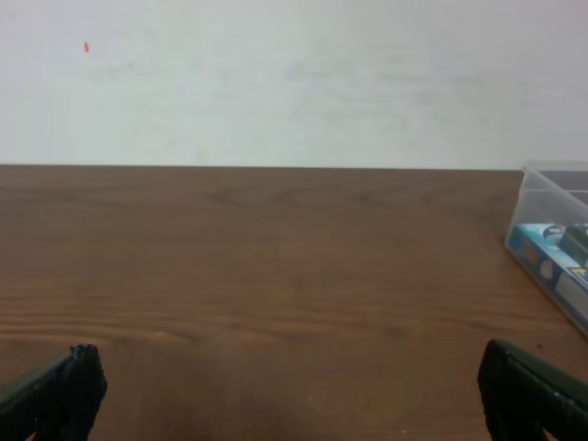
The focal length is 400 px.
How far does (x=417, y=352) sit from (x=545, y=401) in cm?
26.1

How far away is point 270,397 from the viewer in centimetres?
27.4

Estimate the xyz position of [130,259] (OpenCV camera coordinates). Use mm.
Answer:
(-168, 40, 403)

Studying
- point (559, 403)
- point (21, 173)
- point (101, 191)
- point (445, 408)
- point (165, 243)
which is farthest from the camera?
point (21, 173)

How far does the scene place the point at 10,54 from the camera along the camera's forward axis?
1.679 feet

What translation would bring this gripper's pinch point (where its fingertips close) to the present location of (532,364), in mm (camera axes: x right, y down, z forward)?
(51, -5, -16)

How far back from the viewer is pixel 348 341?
0.324 meters

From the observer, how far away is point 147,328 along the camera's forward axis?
322 mm

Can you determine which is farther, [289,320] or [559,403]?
[289,320]

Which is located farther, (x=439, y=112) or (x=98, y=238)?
(x=439, y=112)

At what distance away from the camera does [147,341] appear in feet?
1.020

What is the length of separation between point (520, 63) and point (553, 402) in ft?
2.070

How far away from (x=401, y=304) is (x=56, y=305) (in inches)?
12.06

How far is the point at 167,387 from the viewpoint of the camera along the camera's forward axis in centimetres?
27.6

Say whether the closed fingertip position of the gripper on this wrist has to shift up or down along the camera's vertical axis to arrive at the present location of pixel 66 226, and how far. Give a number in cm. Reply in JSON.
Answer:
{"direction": "up", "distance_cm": 2.8}

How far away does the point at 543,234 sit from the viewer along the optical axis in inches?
16.08

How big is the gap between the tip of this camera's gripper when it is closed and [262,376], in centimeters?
21.1

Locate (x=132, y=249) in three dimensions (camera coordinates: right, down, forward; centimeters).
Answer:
(-17.2, 3.1, 41.8)

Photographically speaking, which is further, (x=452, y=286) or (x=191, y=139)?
(x=191, y=139)

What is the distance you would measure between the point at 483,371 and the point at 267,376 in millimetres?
219

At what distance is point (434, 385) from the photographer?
0.958 ft

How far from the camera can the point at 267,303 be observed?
358 millimetres

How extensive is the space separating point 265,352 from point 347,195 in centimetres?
29.9

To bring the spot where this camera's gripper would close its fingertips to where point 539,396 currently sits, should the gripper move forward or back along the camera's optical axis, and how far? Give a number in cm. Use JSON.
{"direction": "back", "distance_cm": 2.0}

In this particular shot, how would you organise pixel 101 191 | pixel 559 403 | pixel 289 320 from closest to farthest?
pixel 559 403
pixel 289 320
pixel 101 191

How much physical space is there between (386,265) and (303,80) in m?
0.294

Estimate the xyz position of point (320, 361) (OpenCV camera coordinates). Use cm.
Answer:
(2.0, 10.8, 30.4)
